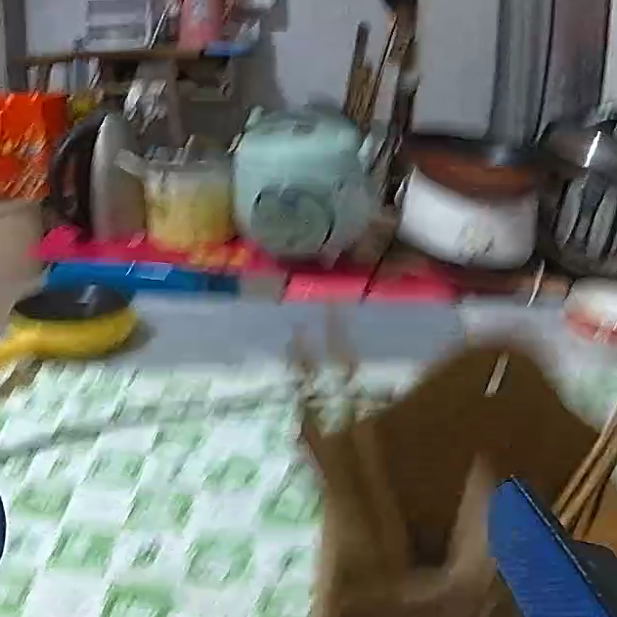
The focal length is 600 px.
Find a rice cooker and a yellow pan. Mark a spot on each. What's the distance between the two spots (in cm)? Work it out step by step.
Rice cooker: at (307, 198), depth ≈ 83.7 cm
Yellow pan: at (79, 323), depth ≈ 66.1 cm
Gap in the image plane ≈ 32.4 cm
Depth gap = 83.7 − 66.1 = 17.6 cm
Total distance = √(gap in the image plane² + depth gap²) = √(32.4² + 17.6²) = 36.9 cm
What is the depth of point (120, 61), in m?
1.970
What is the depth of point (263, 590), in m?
0.352
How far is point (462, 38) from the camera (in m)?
1.959
